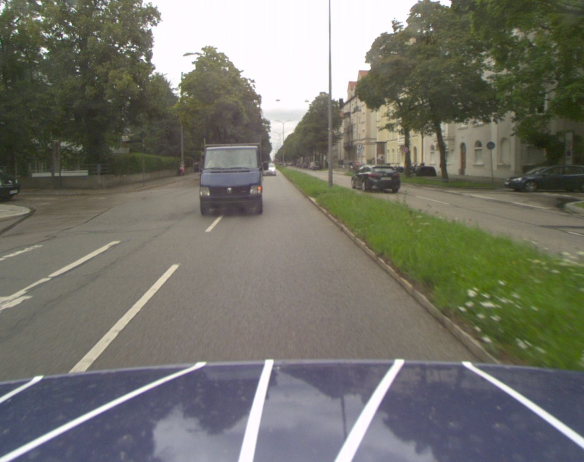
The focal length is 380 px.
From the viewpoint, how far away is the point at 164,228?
10.1 metres

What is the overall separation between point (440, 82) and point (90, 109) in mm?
21537

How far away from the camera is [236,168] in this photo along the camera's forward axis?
1262 centimetres

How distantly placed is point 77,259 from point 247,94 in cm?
3621

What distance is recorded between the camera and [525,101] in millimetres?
21961

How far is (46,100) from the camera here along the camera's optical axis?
19.9 metres

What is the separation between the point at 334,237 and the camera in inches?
346

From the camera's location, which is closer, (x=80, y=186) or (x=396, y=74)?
(x=80, y=186)

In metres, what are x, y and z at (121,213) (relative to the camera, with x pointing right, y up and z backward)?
(-6.08, 0.64, -13.35)

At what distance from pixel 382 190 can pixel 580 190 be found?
431 inches

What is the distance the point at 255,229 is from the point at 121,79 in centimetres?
1428

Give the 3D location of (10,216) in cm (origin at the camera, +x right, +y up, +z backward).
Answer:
(-960, 49, -1264)

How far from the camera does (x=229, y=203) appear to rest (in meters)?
10.9

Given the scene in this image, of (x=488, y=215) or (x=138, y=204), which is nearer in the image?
(x=488, y=215)

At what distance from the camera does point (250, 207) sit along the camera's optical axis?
11.0m

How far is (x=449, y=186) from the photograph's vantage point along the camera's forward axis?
2584cm

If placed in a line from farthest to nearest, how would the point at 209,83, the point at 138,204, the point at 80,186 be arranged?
the point at 209,83 > the point at 80,186 > the point at 138,204

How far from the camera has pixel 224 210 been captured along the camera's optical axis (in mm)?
10874

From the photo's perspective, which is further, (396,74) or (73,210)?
(396,74)

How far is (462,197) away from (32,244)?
1783 cm

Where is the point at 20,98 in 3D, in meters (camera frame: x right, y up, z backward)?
(-15.24, 7.32, -19.77)

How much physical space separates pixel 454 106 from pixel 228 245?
20901 millimetres

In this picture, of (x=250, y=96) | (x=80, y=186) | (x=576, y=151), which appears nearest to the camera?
(x=80, y=186)
